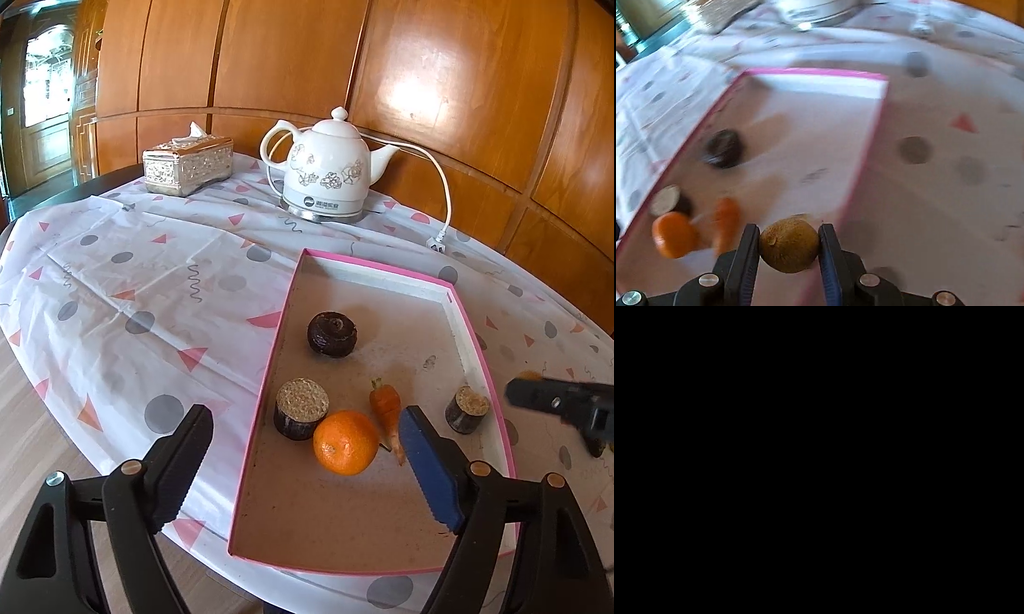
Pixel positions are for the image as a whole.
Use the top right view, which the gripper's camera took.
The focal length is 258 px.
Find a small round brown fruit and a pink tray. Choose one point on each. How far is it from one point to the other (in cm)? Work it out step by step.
Small round brown fruit: pixel (789, 250), depth ≈ 10.4 cm
Pink tray: pixel (805, 77), depth ≈ 28.2 cm
Difference across the image ≈ 13.6 cm
Depth difference = 28.2 − 10.4 = 17.8 cm
Distance = √(difference across the image² + depth difference²) = √(13.6² + 17.8²) = 22.4 cm
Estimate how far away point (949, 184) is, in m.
0.18
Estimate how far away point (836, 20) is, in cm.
38.6
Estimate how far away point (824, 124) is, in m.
0.26
